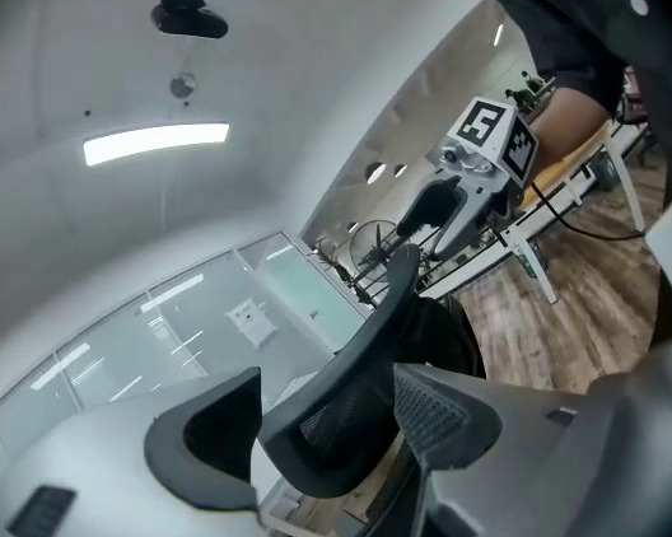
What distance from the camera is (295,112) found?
2224mm

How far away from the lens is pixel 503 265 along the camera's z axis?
1642 millimetres

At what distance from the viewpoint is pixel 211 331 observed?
1522 millimetres

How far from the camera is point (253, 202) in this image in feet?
9.146

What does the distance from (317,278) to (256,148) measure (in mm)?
2197

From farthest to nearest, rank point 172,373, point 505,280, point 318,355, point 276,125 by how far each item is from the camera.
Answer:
point 276,125 → point 318,355 → point 505,280 → point 172,373

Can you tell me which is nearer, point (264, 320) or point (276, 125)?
point (264, 320)

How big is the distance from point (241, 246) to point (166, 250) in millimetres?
869

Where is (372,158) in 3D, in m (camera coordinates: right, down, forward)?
(1.054, -3.209, 5.081)

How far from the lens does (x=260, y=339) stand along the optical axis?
5.780 ft

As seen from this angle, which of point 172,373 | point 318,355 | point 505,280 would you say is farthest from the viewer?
point 318,355

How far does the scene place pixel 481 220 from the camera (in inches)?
7.93

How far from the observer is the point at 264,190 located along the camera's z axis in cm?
296.0

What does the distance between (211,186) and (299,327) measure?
2.332 meters

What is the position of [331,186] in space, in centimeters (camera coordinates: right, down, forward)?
(-5.8, -109.1, 242.1)

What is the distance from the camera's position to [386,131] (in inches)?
167.68

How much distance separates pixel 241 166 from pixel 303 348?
108.05 inches

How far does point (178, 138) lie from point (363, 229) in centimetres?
197.5

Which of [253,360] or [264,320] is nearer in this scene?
[253,360]

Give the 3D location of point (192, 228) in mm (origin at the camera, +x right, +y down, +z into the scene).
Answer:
(-1703, -485, 1944)

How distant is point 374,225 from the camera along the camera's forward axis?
212.7cm

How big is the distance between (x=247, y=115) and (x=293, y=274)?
2.219 m

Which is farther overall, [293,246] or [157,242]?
[293,246]
